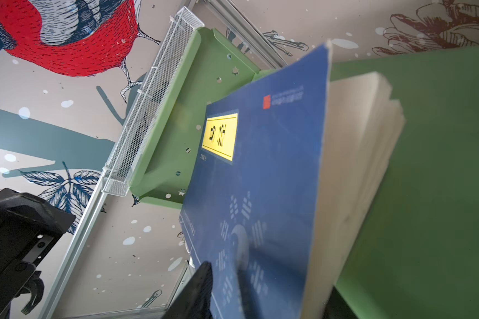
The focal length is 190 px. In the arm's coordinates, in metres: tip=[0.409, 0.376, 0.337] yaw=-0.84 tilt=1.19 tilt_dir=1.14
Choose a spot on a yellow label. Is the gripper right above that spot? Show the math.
Yellow label: pixel (220, 128)
Where the gripper would land: (257, 269)
Offset right in the picture: about -0.031 m
Offset up in the picture: about 0.100 m
Picture right, in the arm's axes = (cos(yaw), sin(yaw)) = (cos(-0.84), sin(-0.84)) = (0.667, -0.745)
Picture up, in the arm's axes = (-sin(yaw), cos(yaw)) = (0.745, 0.667)
Move = offset right * picture right + offset up * picture up = -0.031 * (0.667, -0.745) + 0.100 * (0.745, 0.667) = (0.054, 0.090) m
New position = tip + move = (0.409, 0.376) + (0.054, 0.090) = (0.463, 0.466) m
Distance to move = sqrt(0.054^2 + 0.090^2) = 0.105 m
Lined up (within 0.02 m)? 0.105 >= 0.02, so no
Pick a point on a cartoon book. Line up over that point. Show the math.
Cartoon book: pixel (299, 137)
Where the gripper would land: (257, 269)
Offset right in the picture: about 0.049 m
Offset up in the picture: about 0.037 m
Picture right, in the arm's axes = (cos(yaw), sin(yaw)) = (cos(-0.84), sin(-0.84)) = (0.667, -0.745)
Picture up, in the arm's axes = (-sin(yaw), cos(yaw)) = (0.745, 0.667)
Move = offset right * picture right + offset up * picture up = 0.049 * (0.667, -0.745) + 0.037 * (0.745, 0.667) = (0.060, -0.012) m
New position = tip + move = (0.409, 0.376) + (0.060, -0.012) = (0.469, 0.364) m
Distance to move = sqrt(0.060^2 + (-0.012)^2) = 0.061 m
Lined up before the move (within 0.02 m)? 0.061 >= 0.02, so no
